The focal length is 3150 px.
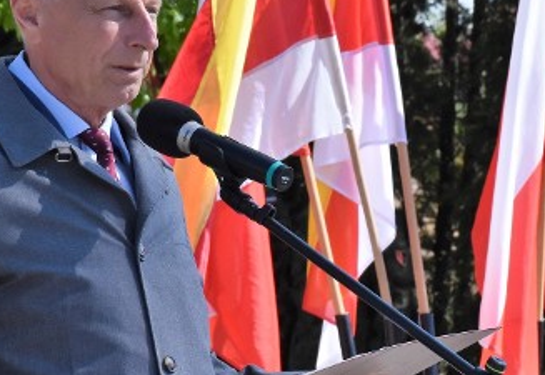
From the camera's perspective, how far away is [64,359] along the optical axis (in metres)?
4.09

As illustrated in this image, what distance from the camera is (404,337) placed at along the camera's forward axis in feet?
45.9

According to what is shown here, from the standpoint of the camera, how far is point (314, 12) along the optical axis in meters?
9.58

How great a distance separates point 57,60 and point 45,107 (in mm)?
73

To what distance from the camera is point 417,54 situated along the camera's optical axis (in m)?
18.5

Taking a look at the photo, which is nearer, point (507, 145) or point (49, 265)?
point (49, 265)

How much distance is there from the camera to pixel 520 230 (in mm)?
9582

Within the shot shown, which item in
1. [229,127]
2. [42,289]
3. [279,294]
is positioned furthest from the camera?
[279,294]

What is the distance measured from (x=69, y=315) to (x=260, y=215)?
38cm

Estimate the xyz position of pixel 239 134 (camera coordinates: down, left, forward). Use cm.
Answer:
(-16, 10, 964)

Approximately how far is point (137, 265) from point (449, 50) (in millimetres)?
14404

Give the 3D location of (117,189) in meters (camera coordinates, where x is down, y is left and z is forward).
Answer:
(0.00, 0.21, 4.31)

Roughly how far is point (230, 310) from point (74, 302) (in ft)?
19.8

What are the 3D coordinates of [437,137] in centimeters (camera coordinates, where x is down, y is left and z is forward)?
(-29, -97, 1850)

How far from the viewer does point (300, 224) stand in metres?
17.3

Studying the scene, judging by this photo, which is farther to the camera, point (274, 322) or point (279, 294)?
point (279, 294)

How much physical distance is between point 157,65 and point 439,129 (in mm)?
2155

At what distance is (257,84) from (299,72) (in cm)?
16

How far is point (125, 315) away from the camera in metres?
4.19

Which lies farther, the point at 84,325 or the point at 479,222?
the point at 479,222

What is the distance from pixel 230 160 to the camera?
14.3 feet

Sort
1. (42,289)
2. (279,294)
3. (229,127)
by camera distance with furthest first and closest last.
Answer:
(279,294), (229,127), (42,289)

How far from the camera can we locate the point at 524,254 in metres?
9.56
